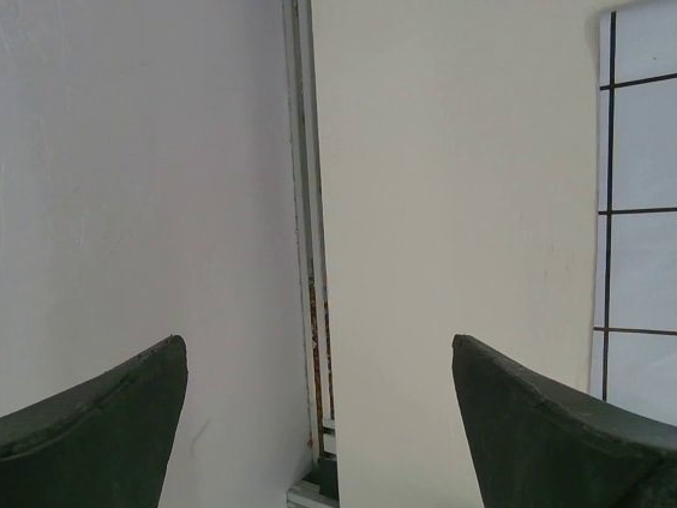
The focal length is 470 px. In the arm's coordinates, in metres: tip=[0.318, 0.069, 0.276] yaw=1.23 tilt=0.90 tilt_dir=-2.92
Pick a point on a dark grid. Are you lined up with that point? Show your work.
Dark grid: at (605, 329)
Spot straight below the gripper: (509, 268)
Error right in the picture ≈ 0.068 m
Error up in the picture ≈ -0.040 m
Picture right, in the arm's axes = (cos(yaw), sin(yaw)) = (cos(1.23), sin(1.23)) = (0.334, 0.942)
Picture up, in the arm's axes = (-sin(yaw), cos(yaw)) = (-0.942, 0.334)
Move = error right × picture right + error up × picture up = 0.068 × (0.334, 0.942) + (-0.040) × (-0.942, 0.334) = (0.060, 0.051) m
Target = tip + move = (0.318, 0.069) + (0.060, 0.051) = (0.378, 0.120) m
Distance to move = √(0.060² + 0.051²) = 0.079 m
Lined up (within 0.02 m)? 0.079 ≥ 0.02, so no
